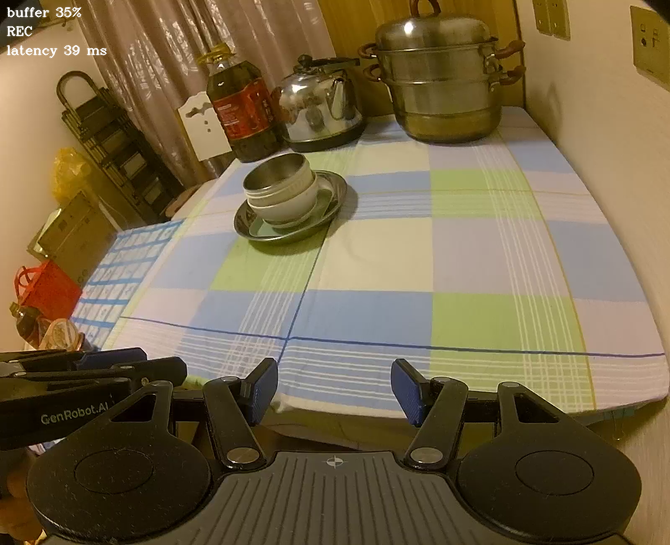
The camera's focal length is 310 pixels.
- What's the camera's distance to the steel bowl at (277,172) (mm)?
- About 520 mm.
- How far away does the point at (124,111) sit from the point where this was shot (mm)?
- Close to 1758 mm.
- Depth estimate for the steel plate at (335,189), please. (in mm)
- Its depth is about 541 mm.
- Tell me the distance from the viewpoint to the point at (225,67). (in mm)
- The camera is 620 mm from the point at (225,67).
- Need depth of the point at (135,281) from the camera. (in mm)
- Estimated at 1133 mm.
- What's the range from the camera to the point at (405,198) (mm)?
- Approximately 498 mm.
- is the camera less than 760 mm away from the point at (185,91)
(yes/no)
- no
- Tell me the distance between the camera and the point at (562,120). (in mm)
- Looks like 445 mm.
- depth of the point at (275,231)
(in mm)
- The camera is 539 mm from the point at (275,231).
